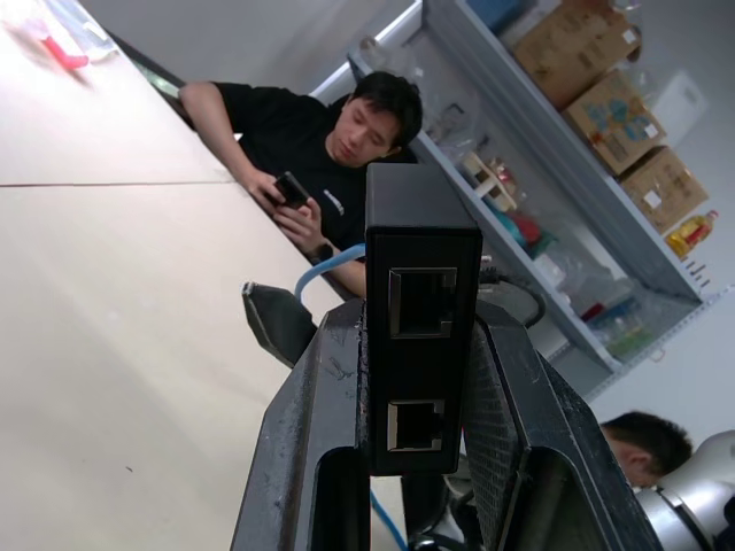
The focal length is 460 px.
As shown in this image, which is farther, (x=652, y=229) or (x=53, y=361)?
(x=652, y=229)

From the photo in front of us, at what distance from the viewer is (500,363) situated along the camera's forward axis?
7.2cm

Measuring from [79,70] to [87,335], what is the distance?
415 millimetres

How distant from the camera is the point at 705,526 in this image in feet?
0.983

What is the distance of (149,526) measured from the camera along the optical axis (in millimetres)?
189

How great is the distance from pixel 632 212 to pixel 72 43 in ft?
4.930

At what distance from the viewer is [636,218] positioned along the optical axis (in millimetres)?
1437

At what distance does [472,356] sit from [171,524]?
182mm

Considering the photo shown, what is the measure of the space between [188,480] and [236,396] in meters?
0.088

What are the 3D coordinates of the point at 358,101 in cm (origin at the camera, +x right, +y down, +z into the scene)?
(-2.0, -42.4, 108.7)

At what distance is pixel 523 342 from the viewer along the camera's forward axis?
0.077m

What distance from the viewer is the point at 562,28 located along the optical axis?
1388 mm

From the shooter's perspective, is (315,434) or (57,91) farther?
(57,91)

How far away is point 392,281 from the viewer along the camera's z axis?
82 millimetres

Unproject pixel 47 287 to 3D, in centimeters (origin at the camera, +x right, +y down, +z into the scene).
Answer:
(-16.9, 0.5, 23.9)

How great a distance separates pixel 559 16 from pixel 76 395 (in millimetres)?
1632

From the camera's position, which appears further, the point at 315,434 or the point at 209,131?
the point at 209,131

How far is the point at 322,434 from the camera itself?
2.40 inches

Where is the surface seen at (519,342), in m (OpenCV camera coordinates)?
(0.026, 0.011, 0.077)

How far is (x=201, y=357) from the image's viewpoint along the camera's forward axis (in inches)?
12.21

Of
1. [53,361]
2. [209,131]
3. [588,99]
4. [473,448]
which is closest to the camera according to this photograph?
[473,448]

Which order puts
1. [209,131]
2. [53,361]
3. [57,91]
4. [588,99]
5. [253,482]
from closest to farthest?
[253,482], [53,361], [57,91], [209,131], [588,99]

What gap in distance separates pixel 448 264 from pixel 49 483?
17.7cm
